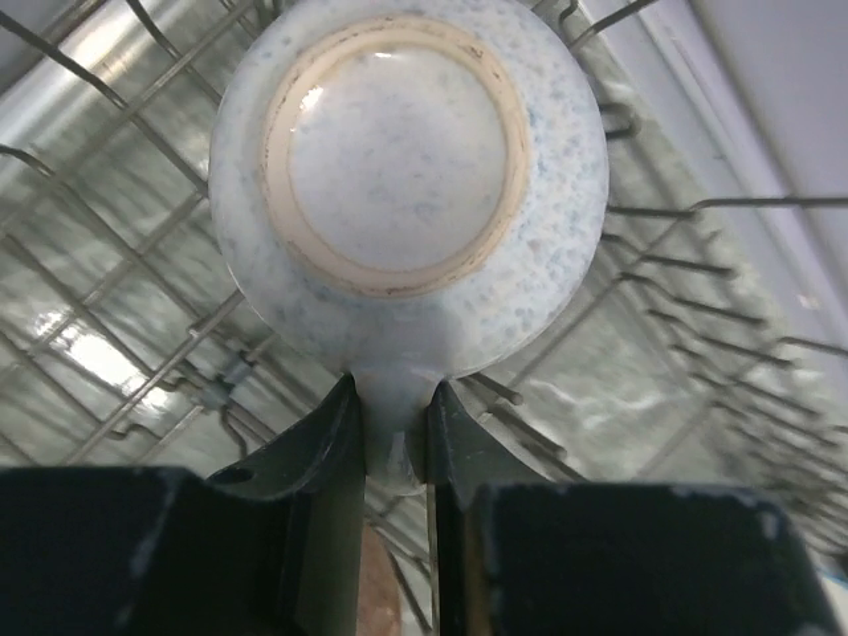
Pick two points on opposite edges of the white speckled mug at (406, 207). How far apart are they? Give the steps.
Real span: about 9.1 cm
Opposite edges: (237, 69), (549, 324)
Apparent span = sqrt((549 - 237)^2 + (324 - 69)^2) = 403 px
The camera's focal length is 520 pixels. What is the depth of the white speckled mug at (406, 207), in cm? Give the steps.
Distance = focal length * real span / apparent span = 520 * 9.1 / 403 = 11.7 cm
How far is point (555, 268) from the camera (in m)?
0.119
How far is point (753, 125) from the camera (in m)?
0.314
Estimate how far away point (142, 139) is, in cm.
23.8
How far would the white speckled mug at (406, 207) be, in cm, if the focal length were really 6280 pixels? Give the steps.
Distance = focal length * real span / apparent span = 6280 * 9.1 / 403 = 141.8 cm
